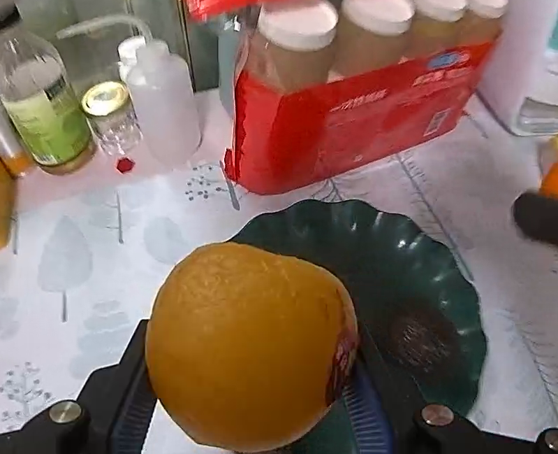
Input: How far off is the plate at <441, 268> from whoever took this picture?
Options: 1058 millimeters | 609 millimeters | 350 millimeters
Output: 350 millimeters
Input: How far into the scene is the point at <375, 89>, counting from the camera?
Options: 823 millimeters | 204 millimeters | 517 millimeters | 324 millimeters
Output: 324 millimeters
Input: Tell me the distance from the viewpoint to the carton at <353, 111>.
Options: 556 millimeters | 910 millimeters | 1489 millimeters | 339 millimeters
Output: 339 millimeters
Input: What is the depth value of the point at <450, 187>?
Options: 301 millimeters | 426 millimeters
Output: 426 millimeters
